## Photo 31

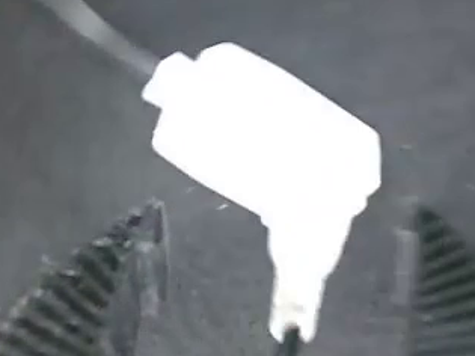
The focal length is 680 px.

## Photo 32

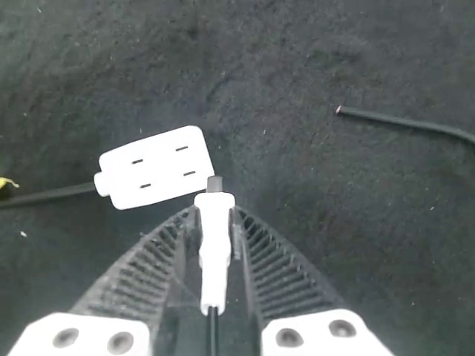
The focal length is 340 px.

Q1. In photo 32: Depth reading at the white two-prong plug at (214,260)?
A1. ~11.9 centimetres.

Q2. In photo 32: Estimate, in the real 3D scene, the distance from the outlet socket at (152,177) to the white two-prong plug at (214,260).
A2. ~6.0 centimetres.

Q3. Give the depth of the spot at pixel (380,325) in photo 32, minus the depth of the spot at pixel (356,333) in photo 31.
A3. -5.1 centimetres.

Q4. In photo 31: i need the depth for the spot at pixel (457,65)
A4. ~17.7 centimetres.

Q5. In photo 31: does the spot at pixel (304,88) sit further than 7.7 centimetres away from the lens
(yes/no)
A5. Yes.

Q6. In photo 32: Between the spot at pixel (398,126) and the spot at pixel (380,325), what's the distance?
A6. ~10.3 centimetres.

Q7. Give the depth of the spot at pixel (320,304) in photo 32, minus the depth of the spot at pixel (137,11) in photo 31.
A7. -8.6 centimetres.

